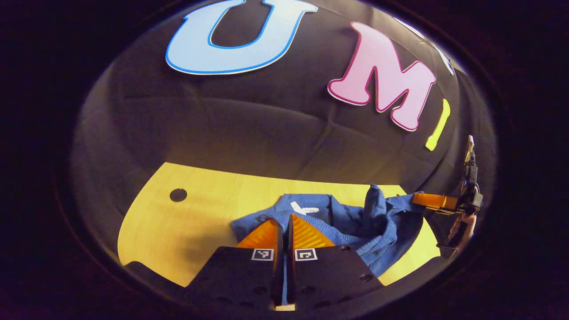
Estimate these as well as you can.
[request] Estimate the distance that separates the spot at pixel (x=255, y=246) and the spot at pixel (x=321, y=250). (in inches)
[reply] 1.8 in
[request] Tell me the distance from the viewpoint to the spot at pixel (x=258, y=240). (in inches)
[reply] 3.7 in
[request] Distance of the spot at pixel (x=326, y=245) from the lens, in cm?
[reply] 8.3 cm
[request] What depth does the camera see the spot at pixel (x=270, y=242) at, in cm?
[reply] 9.0 cm
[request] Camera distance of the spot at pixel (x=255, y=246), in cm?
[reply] 8.5 cm
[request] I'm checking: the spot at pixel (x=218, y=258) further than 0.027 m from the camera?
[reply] yes
